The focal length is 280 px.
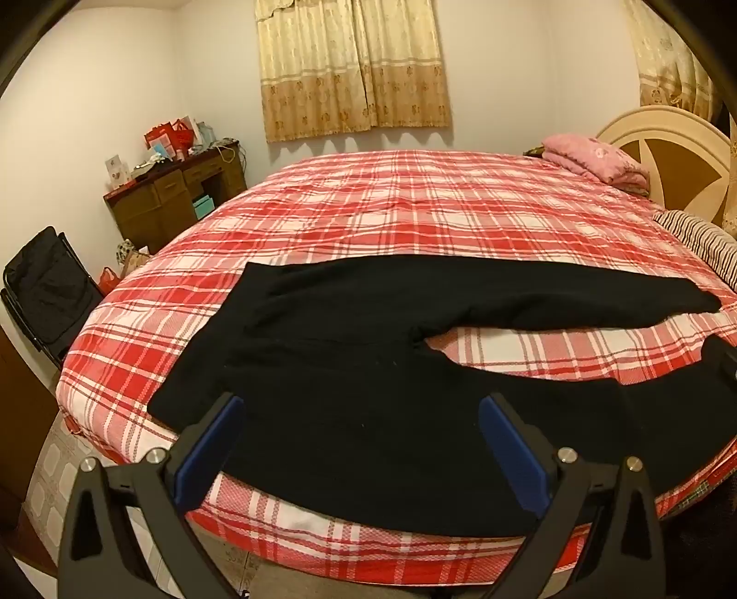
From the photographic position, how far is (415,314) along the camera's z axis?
0.280 metres

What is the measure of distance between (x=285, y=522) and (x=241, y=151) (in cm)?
250.1

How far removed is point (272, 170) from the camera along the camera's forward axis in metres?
2.021

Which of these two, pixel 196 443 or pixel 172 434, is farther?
pixel 172 434

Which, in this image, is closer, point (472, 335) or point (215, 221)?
point (472, 335)

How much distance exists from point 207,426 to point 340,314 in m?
0.215

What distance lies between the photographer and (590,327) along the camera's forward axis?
23.4 cm

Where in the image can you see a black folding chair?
(41,290)

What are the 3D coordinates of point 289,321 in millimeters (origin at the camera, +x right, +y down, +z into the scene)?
(-72, 8, 287)

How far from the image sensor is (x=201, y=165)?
1541 mm

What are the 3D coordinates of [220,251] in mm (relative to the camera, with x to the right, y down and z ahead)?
(-241, -109, 438)

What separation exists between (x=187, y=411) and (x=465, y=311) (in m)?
0.274

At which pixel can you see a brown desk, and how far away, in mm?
(175, 194), 1323 mm

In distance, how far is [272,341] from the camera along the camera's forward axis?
260 millimetres

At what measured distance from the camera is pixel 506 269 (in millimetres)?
329

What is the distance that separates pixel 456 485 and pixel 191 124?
2594 millimetres

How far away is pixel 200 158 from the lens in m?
1.502

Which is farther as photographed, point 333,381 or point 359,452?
point 333,381

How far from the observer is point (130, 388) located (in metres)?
0.220
